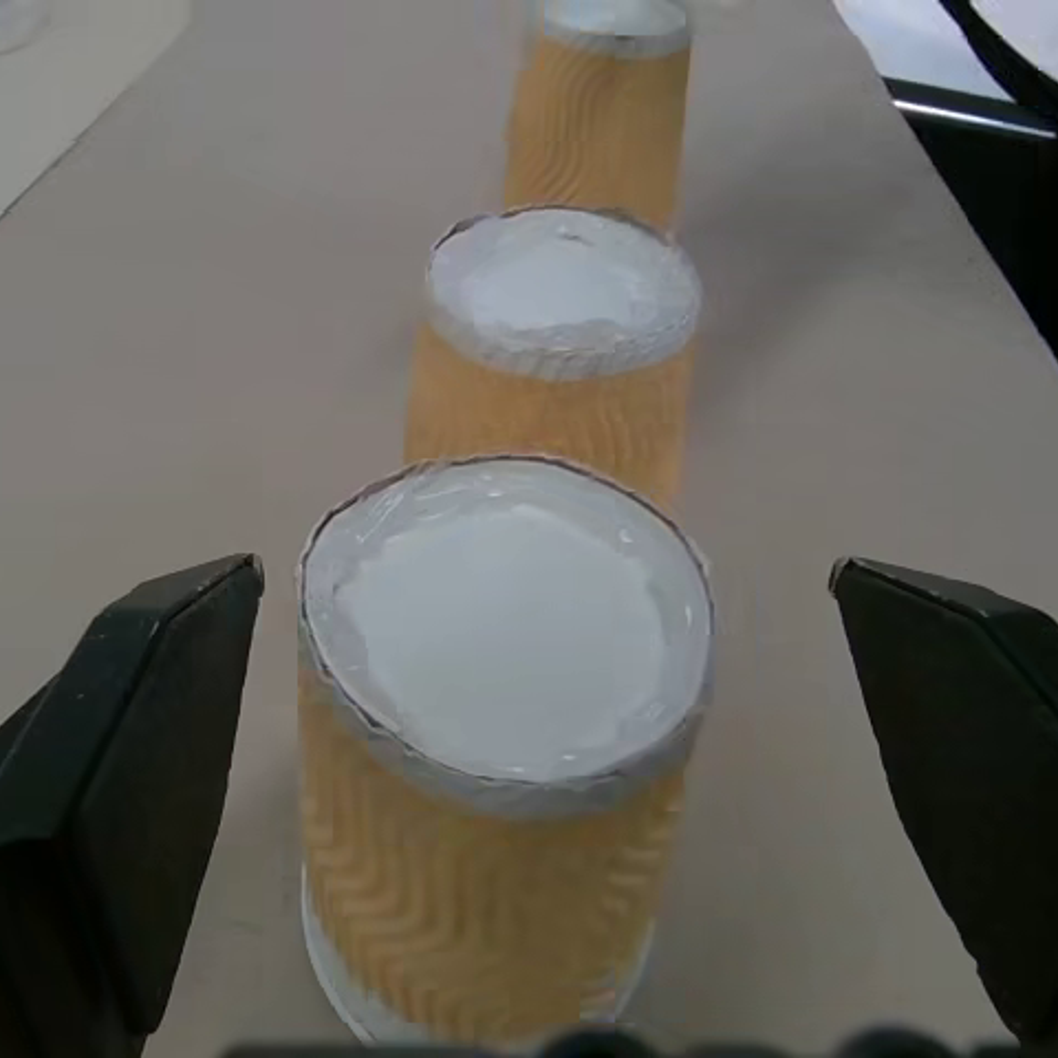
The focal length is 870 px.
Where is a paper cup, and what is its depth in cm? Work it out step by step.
Pixel: (602, 82)
Edges: (515, 97), (684, 116)
Apparent size = sqrt((684 - 515)^2 + (116 - 97)^2) = 170 px
Actual size: about 5.3 cm
Depth = focal length * actual size / apparent size = 870 * 5.3 / 170 = 27.1 cm
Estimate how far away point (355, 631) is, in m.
0.10
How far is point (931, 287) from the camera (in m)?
0.32
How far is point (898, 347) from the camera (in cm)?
29.3
